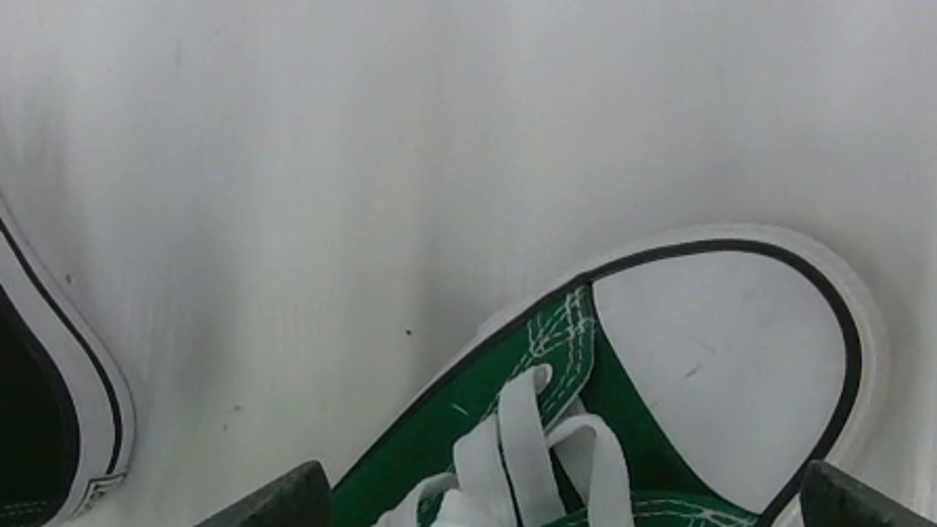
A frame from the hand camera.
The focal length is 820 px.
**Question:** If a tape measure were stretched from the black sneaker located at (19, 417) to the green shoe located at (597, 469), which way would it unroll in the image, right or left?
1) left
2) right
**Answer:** 2

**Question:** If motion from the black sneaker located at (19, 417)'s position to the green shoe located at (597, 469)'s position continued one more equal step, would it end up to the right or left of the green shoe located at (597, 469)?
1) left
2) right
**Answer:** 2

